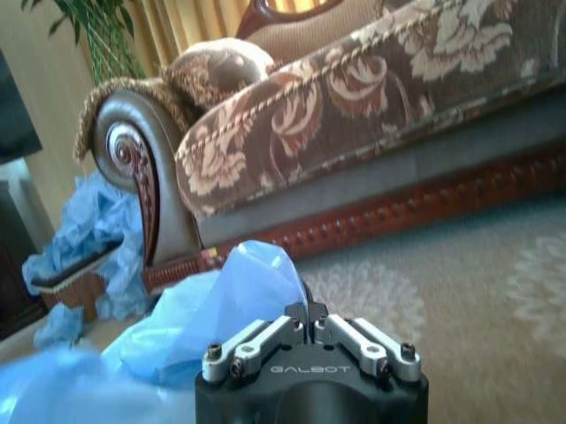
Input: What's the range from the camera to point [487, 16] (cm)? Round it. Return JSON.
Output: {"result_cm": 56}
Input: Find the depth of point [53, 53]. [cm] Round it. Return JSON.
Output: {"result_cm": 202}
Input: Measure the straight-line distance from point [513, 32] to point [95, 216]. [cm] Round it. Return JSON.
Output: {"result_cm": 155}
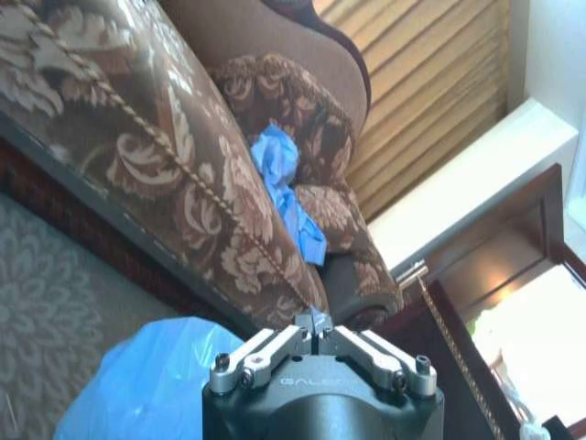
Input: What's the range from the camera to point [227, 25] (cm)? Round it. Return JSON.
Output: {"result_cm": 134}
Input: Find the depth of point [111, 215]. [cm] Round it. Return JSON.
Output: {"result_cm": 76}
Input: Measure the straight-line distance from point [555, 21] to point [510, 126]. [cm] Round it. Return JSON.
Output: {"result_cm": 60}
